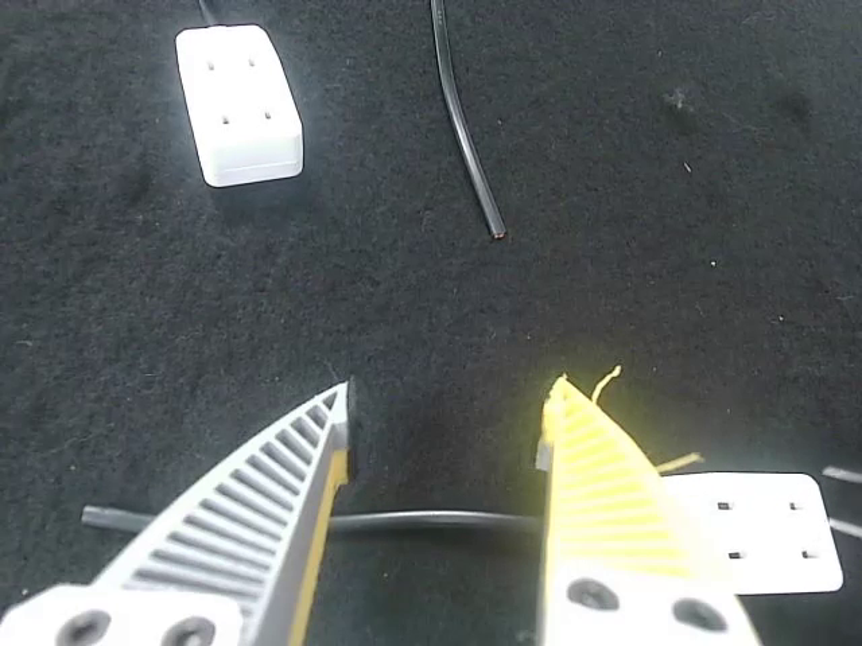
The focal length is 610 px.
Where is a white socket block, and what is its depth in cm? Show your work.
Location: (247, 127)
Endpoints: (225, 27), (258, 181)
Size in the image = √((258 - 225)² + (181 - 27)²) = 157 px
Physical size ≈ 4.8 cm
Distance = focal length · physical size / size in the image = 610 · 4.8 / 157 = 18.6 cm
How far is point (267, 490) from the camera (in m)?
0.104
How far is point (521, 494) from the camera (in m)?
0.168
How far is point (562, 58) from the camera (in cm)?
24.6
